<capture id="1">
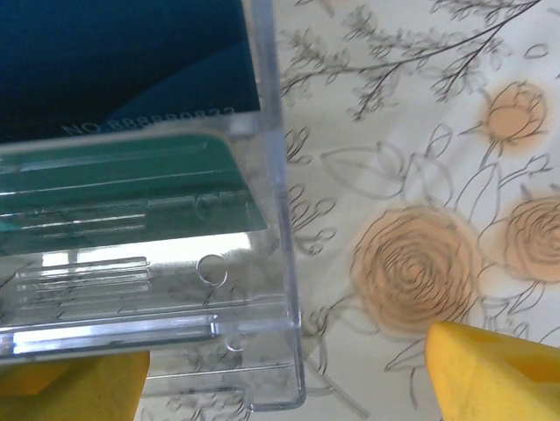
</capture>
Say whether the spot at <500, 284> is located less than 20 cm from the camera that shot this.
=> Yes
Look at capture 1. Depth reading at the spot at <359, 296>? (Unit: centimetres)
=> From where the picture was taken, the spot at <359, 296> is about 10.3 cm away.
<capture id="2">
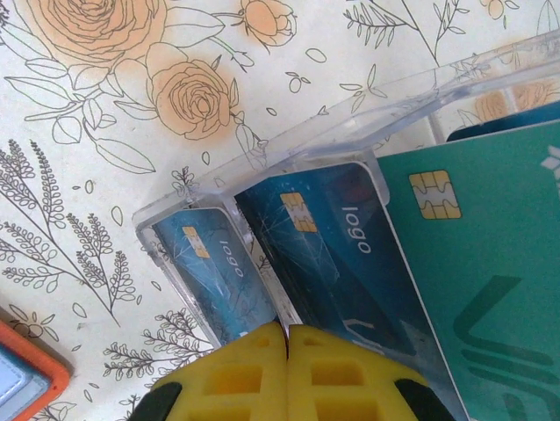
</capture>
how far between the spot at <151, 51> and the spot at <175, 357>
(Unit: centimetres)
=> The estimated distance from the spot at <175, 357> to the spot at <151, 51> is 11.3 cm.
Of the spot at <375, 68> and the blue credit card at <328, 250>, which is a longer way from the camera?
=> Comparing the blue credit card at <328, 250> and the spot at <375, 68>, the more distant object is the spot at <375, 68>.
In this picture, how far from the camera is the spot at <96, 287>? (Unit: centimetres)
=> Along the camera's viewing axis, the spot at <96, 287> is 12.2 cm out.
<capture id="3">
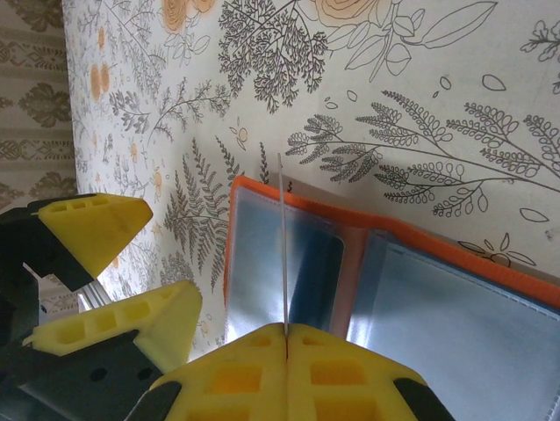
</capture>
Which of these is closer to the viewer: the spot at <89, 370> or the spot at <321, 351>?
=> In the comparison between the spot at <89, 370> and the spot at <321, 351>, the closer to the camera is the spot at <321, 351>.
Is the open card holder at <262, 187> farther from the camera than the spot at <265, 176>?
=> No
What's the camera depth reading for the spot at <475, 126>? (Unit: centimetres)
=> The scene depth at the spot at <475, 126> is 9.7 cm.
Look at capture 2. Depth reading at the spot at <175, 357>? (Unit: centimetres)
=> The spot at <175, 357> has a depth from the camera of 13.5 cm.
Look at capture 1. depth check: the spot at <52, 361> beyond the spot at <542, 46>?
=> No
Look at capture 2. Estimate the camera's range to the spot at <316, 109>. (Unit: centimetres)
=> The estimated depth of the spot at <316, 109> from the camera is 13.3 cm.
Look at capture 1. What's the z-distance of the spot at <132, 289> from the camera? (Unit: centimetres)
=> The picture puts the spot at <132, 289> at a depth of 10.2 cm.
